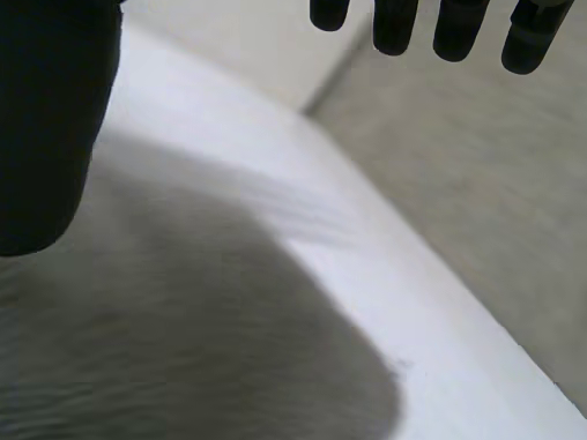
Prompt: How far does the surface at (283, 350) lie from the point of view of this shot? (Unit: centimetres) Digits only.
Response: 27.9

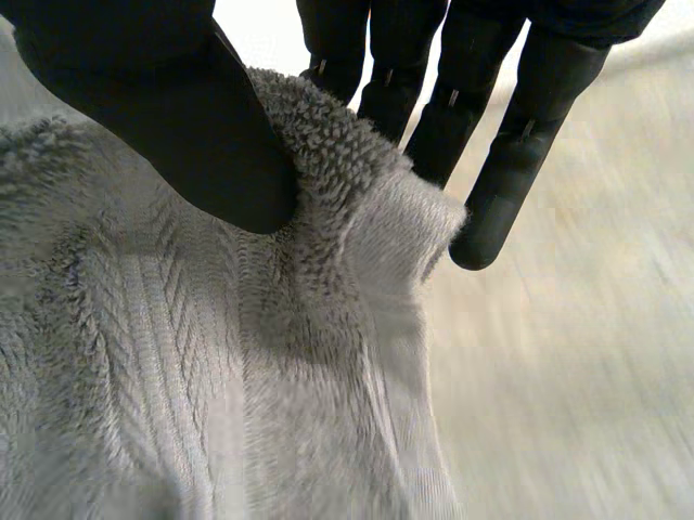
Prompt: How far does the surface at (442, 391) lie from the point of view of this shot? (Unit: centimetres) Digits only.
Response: 57.6

